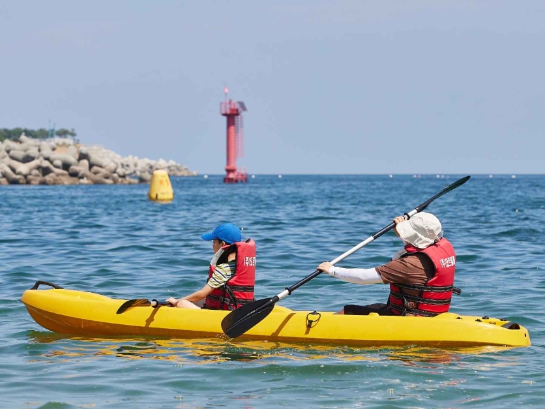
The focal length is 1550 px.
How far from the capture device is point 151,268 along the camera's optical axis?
89.1 feet

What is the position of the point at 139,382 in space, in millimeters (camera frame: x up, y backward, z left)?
(-1473, -12802, 1098)

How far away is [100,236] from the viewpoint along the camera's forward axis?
38.5 metres

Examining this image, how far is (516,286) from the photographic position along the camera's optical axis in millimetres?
22992

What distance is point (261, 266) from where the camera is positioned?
27.8 metres

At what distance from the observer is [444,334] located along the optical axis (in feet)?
47.8

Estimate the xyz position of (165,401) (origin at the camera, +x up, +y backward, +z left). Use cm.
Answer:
(-151, -1184, 82)

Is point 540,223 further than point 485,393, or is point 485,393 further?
point 540,223

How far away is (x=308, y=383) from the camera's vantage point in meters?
12.8

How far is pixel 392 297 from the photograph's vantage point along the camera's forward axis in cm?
1521

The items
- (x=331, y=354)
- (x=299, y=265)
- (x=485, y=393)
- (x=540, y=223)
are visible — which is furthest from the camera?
(x=540, y=223)

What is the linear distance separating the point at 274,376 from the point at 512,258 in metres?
17.0

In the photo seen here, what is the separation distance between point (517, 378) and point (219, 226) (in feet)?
14.2

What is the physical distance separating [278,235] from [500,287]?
53.1 ft

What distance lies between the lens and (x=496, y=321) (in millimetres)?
15044

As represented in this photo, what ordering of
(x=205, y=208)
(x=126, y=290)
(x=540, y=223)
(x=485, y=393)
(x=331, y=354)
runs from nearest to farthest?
(x=485, y=393)
(x=331, y=354)
(x=126, y=290)
(x=540, y=223)
(x=205, y=208)

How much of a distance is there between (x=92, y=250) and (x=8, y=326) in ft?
48.0

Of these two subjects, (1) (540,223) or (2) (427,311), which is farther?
(1) (540,223)

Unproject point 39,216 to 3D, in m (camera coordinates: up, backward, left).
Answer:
(-0.40, -53.01, 7.99)

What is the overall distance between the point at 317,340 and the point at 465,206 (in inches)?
2156

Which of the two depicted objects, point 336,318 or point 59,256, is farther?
point 59,256

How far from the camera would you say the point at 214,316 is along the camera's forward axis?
15.7 metres

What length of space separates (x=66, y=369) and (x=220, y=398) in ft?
7.08
